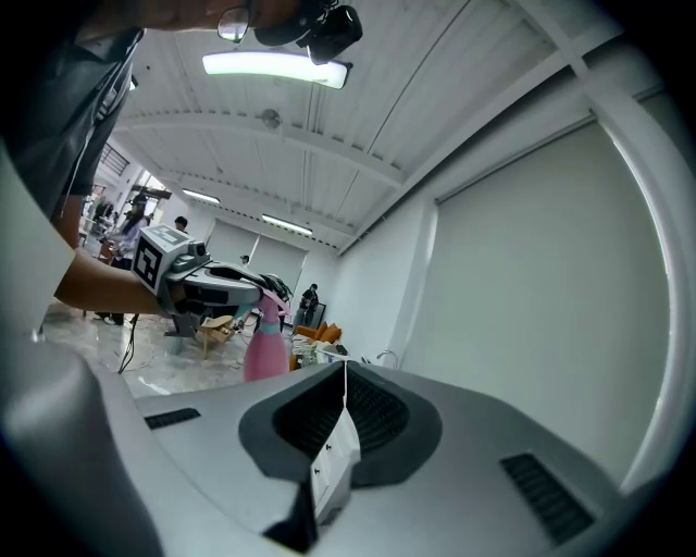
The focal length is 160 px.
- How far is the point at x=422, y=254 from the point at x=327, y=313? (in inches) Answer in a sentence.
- The distance separating the point at x=422, y=254 and the point at x=327, y=313 is roughly 127.4 in.
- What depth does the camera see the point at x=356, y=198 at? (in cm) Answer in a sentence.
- The point at x=356, y=198 lies at roughly 231.5 cm from the camera.
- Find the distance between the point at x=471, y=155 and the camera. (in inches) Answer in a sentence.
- The point at x=471, y=155 appears at a camera distance of 33.0 in.
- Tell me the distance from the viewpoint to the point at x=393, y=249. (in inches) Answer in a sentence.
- The point at x=393, y=249 is at a depth of 69.5 in.
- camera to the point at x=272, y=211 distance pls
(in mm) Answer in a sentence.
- The distance between the lens and the point at x=272, y=211 is 3354 mm.
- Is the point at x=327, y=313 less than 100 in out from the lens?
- No
